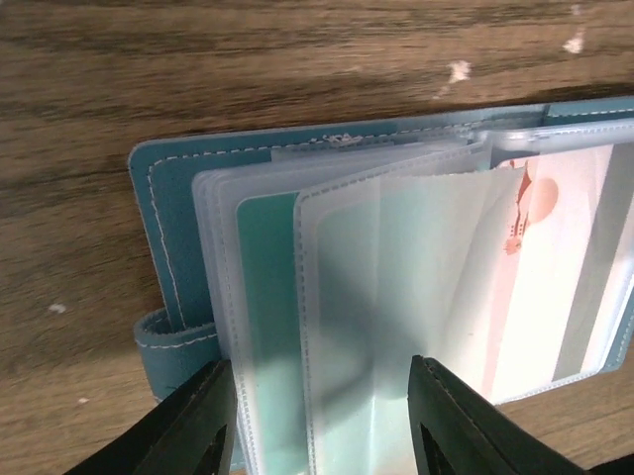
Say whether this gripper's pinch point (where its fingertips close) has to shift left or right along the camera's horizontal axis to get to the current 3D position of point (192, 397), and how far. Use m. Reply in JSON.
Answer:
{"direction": "left", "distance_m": 0.024}

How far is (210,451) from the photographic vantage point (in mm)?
79

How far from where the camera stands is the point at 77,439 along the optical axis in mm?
108

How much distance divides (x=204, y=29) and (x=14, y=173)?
0.05m

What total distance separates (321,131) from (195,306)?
51mm

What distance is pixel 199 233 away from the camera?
3.26 inches

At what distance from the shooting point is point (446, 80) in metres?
0.09

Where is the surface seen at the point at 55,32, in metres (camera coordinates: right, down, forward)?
(-0.048, -0.038, 0.070)

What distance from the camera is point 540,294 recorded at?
0.12 meters

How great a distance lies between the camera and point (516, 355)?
123 mm

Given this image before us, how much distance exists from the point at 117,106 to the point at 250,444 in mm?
86

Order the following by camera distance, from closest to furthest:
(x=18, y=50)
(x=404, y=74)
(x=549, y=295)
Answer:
(x=18, y=50)
(x=404, y=74)
(x=549, y=295)

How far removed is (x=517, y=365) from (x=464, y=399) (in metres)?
0.07

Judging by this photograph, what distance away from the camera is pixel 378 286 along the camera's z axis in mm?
89

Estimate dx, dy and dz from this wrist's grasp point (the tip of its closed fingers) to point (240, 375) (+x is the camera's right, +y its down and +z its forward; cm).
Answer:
(-1.9, -0.3, -0.5)

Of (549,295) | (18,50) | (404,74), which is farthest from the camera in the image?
(549,295)

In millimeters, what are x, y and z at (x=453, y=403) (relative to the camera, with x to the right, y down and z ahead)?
(23, 29, 68)

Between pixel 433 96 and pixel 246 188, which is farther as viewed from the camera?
pixel 433 96

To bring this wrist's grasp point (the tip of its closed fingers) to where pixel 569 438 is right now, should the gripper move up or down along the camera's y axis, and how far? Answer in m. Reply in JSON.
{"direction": "down", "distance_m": 0.059}

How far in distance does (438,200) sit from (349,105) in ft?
0.10

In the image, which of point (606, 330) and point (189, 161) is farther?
point (606, 330)

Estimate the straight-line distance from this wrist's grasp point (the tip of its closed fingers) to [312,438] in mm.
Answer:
20

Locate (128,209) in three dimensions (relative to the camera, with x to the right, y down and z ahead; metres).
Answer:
(-0.043, -0.007, 0.086)

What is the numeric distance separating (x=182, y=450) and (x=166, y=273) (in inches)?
1.66

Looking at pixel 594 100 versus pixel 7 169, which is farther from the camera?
pixel 594 100

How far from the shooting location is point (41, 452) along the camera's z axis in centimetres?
10.7

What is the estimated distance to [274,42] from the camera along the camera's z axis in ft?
0.26
